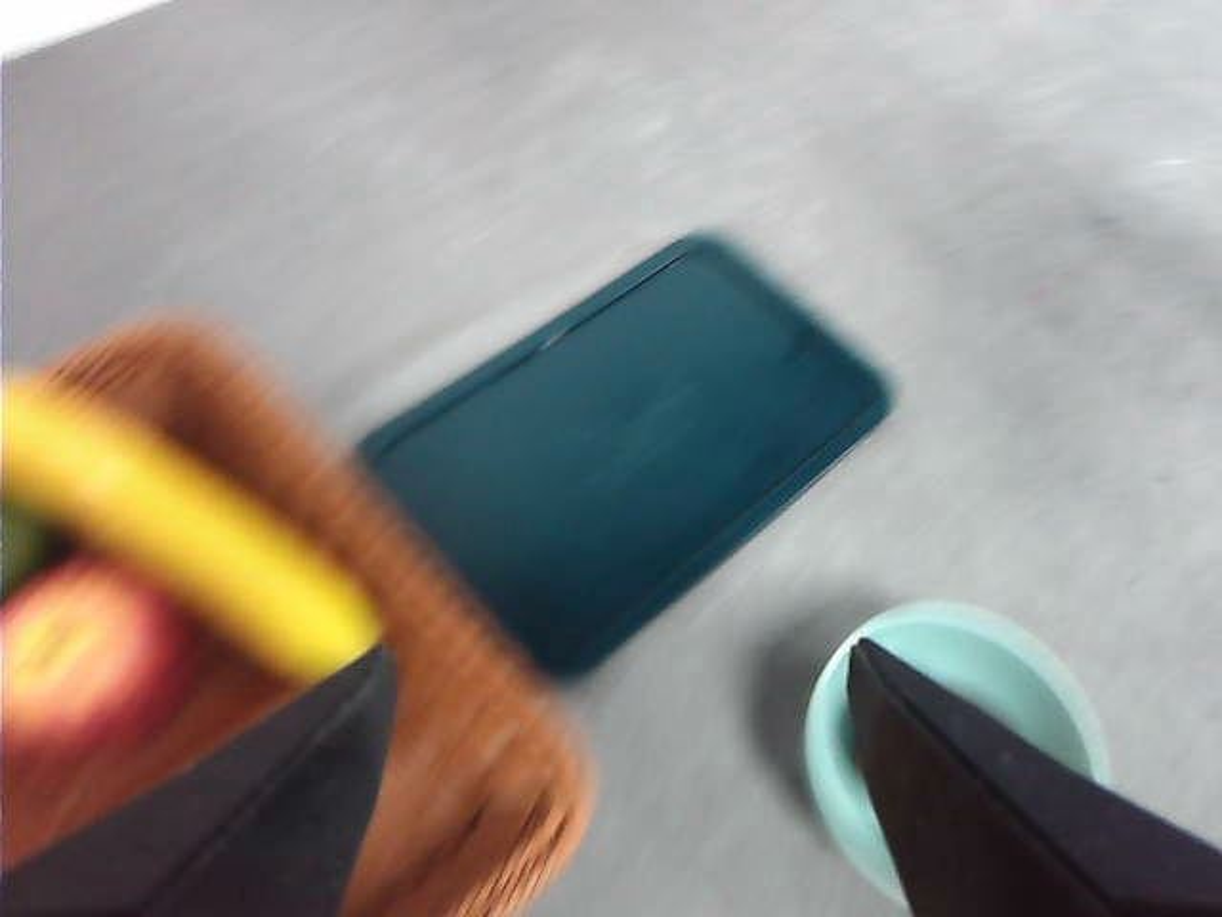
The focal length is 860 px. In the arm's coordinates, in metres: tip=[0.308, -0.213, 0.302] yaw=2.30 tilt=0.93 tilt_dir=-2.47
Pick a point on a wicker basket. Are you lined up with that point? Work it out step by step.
Wicker basket: pixel (482, 812)
Going straight down, the gripper lands at: (580, 894)
Offset right in the picture ≈ -0.041 m
Offset up in the picture ≈ 0.027 m
Picture right, in the arm's axes = (cos(yaw), sin(yaw)) = (cos(2.30), sin(2.30)) = (-0.666, 0.746)
Picture up, in the arm's axes = (-sin(yaw), cos(yaw)) = (-0.746, -0.666)
Move = offset right × picture right + offset up × picture up = -0.041 × (-0.666, 0.746) + 0.027 × (-0.746, -0.666) = (0.007, -0.049) m
Target = tip + move = (0.308, -0.213) + (0.007, -0.049) = (0.315, -0.262) m
Distance to move = √(0.007² + (-0.049)²) = 0.049 m
Lined up (within 0.02 m)? 0.049 ≥ 0.02, so no
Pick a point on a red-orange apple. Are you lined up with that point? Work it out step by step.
Red-orange apple: pixel (100, 658)
Going straight down, the gripper lands at: (580, 894)
Offset right in the picture ≈ -0.172 m
Offset up in the picture ≈ 0.066 m
Picture right, in the arm's axes = (cos(yaw), sin(yaw)) = (cos(2.30), sin(2.30)) = (-0.666, 0.746)
Picture up, in the arm's axes = (-sin(yaw), cos(yaw)) = (-0.746, -0.666)
Move = offset right × picture right + offset up × picture up = -0.172 × (-0.666, 0.746) + 0.066 × (-0.746, -0.666) = (0.065, -0.172) m
Target = tip + move = (0.308, -0.213) + (0.065, -0.172) = (0.373, -0.385) m
Distance to move = √(0.065² + (-0.172)²) = 0.184 m
Lined up (within 0.02 m)? 0.184 ≥ 0.02, so no
